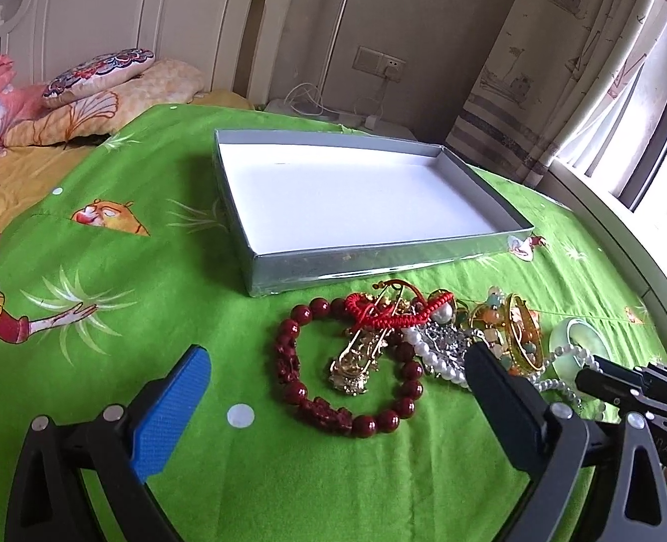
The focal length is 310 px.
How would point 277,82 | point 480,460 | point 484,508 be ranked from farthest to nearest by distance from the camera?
point 277,82
point 480,460
point 484,508

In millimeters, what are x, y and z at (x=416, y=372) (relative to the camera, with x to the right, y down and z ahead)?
(44, 54, 153)

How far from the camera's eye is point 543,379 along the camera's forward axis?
0.176 metres

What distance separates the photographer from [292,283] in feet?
0.568

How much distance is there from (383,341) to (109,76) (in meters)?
0.882

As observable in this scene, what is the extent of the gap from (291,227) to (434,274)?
11.2cm

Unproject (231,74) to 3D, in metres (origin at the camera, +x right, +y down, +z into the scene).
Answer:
(-0.342, -0.648, 0.836)

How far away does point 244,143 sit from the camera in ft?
0.860

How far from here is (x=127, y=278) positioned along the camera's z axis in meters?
0.151

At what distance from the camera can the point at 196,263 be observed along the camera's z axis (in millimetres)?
175

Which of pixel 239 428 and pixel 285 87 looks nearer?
pixel 239 428

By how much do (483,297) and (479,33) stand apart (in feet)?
3.522

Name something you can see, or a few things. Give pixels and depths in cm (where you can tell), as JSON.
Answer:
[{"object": "dark red bead bracelet", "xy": [290, 367]}, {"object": "gold brooch", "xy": [358, 365], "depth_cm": 15.0}, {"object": "red cord bracelet", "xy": [380, 315]}, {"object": "white headboard", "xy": [104, 17]}, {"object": "grey box", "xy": [370, 262], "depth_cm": 18.9}]

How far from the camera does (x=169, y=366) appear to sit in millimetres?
128

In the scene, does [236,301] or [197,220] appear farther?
[197,220]

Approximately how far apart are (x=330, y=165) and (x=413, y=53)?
873 millimetres

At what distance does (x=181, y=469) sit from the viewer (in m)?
0.097

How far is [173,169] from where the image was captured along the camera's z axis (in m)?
0.238
